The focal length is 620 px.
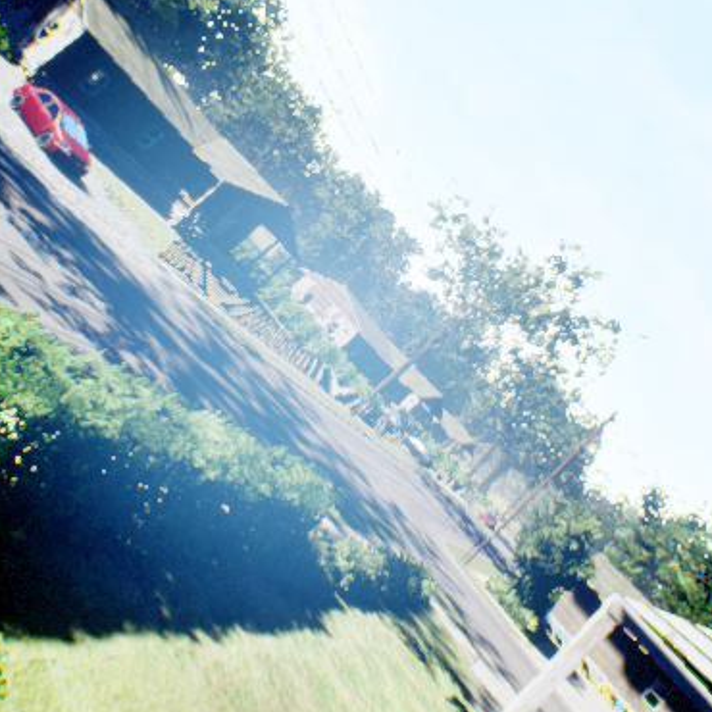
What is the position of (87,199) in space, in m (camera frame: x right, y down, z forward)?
(-10.22, -6.13, 23.68)

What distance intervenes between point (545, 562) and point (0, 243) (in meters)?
31.1

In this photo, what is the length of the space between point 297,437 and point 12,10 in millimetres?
33682

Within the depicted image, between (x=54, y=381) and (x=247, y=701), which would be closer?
(x=54, y=381)

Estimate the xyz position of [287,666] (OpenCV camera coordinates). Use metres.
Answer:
(-0.98, 4.59, 10.17)

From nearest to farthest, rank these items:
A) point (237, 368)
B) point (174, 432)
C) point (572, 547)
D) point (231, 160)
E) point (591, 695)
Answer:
point (174, 432)
point (237, 368)
point (572, 547)
point (591, 695)
point (231, 160)

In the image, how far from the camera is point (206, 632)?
8.98 meters

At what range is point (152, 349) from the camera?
1639cm

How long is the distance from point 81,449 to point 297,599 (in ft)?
22.7

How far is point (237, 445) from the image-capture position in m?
10.0

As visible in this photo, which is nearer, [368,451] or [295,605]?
[295,605]

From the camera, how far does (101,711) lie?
6.49 meters

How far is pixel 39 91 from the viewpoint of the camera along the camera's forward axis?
2444cm

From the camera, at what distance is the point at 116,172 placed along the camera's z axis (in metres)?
36.9

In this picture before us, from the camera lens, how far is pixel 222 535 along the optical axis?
9779 millimetres

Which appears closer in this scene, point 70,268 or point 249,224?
point 70,268

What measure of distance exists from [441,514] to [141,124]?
33310 millimetres

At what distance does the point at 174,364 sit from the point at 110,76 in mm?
26635

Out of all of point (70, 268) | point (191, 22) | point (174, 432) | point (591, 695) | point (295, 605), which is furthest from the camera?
point (191, 22)

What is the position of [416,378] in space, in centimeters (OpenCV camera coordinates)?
(744, 221, 7440)

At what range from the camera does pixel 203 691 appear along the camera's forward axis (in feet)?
26.2

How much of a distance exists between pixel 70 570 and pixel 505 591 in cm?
3124

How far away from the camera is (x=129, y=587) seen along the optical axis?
8.24 metres
